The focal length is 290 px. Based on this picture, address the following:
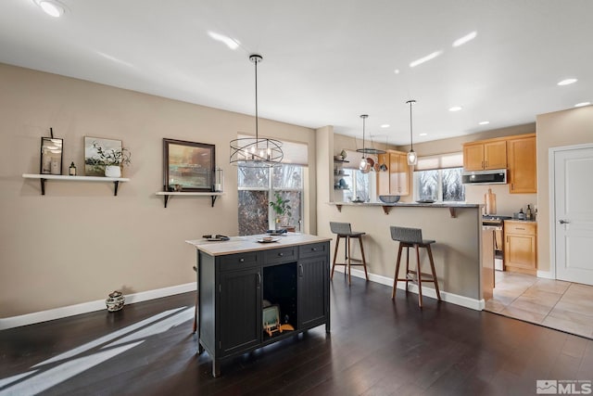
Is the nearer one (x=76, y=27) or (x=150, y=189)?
(x=76, y=27)

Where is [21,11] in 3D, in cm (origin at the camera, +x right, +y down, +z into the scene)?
(-201, -136, 210)

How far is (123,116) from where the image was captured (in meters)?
3.59

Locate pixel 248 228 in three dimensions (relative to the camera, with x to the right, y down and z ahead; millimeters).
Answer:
(-800, 513, 4801)

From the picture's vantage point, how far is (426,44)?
2.55 meters

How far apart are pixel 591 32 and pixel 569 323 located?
2752 mm

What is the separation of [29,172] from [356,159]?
5.46 meters

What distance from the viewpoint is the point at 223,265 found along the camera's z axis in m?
2.20

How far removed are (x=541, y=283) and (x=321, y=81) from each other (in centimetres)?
447

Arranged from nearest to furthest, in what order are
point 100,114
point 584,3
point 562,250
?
1. point 584,3
2. point 100,114
3. point 562,250

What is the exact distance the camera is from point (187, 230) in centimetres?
408

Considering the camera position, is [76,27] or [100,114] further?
[100,114]

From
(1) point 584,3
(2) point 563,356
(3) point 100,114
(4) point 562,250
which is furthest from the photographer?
(4) point 562,250

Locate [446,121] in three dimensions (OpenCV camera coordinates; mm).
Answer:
(2702, -1389, 5168)

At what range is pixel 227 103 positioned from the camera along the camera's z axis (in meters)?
4.11

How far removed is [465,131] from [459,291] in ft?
12.6

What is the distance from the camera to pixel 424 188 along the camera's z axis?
7.18 m

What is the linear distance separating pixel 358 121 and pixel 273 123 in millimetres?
1511

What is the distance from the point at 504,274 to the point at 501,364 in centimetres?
331

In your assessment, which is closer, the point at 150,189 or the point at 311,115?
the point at 150,189

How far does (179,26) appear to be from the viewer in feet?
7.50

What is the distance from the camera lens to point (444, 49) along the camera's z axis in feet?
8.64

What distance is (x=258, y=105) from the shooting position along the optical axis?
419 cm
